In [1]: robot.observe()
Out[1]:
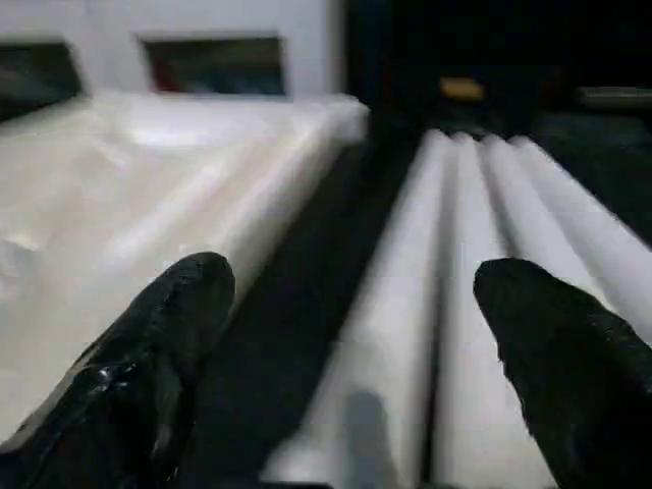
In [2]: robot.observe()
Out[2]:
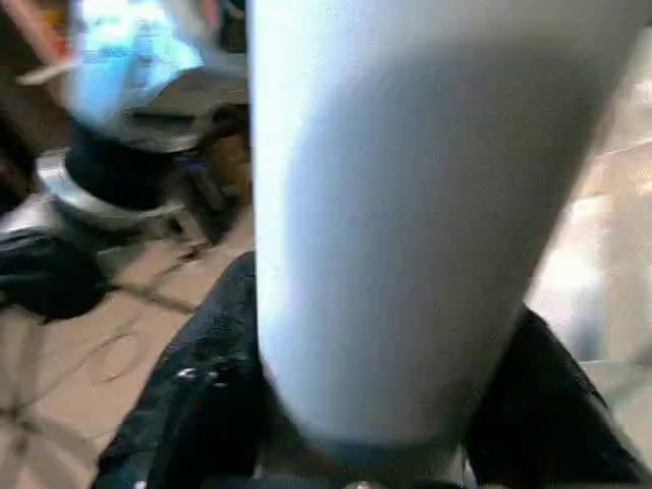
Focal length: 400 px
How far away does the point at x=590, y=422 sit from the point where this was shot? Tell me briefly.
58 mm or so.

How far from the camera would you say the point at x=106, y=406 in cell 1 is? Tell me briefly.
Estimated at 56 mm.

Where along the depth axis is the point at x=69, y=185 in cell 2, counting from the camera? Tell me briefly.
The point at x=69, y=185 in cell 2 sits about 199 mm away.

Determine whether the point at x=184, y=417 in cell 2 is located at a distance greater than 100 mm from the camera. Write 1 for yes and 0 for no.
0

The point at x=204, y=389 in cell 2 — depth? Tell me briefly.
The depth is 60 mm.

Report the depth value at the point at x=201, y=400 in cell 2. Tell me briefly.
About 59 mm.

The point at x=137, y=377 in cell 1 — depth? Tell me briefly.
61 mm.

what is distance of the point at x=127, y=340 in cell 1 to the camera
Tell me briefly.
About 65 mm from the camera.

